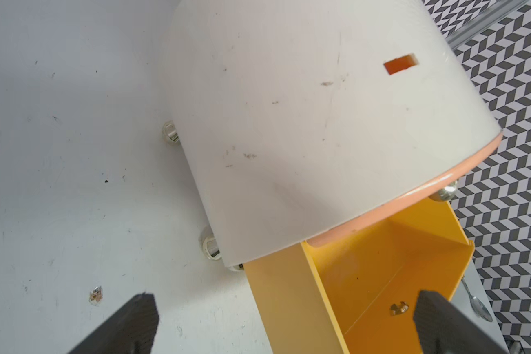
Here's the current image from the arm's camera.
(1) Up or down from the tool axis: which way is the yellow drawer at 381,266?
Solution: Down
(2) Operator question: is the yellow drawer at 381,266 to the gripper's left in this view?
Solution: No
